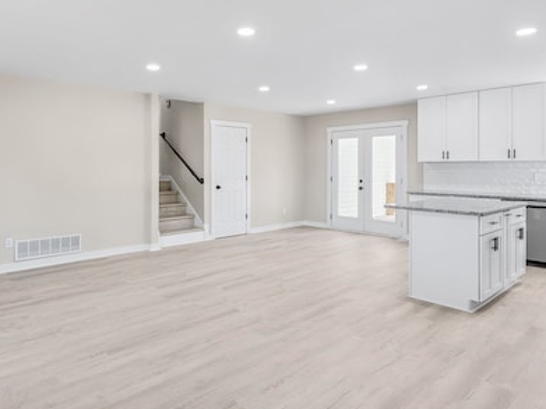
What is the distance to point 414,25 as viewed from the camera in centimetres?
341

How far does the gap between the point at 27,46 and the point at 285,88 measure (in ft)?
11.5

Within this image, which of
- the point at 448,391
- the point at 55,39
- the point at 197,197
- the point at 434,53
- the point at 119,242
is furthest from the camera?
the point at 197,197

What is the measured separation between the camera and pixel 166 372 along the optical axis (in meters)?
2.70

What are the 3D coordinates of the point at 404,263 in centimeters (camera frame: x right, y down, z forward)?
(181, 79, 579)

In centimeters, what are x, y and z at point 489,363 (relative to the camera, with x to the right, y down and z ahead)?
(146, 107, 294)

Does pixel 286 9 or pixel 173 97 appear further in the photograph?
pixel 173 97

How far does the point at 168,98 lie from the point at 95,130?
153 centimetres

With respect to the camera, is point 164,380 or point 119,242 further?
point 119,242

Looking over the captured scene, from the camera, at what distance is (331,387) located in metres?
2.57

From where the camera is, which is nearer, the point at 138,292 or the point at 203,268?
the point at 138,292

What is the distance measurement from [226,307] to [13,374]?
1.80 metres

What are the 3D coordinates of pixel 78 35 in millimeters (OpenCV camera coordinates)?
(-1798, -1564, 3465)

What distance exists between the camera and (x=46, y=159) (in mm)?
5315

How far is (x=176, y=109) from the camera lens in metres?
8.07

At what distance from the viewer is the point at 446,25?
341 cm

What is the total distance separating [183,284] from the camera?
4666 millimetres

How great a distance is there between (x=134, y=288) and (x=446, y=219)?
3.34 m

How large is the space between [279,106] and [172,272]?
4.15 m

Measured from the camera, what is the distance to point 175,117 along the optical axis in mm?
8100

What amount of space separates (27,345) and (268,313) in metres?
1.97

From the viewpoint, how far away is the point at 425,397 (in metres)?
2.49

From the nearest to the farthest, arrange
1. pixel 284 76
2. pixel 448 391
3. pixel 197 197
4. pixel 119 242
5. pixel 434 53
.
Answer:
1. pixel 448 391
2. pixel 434 53
3. pixel 284 76
4. pixel 119 242
5. pixel 197 197
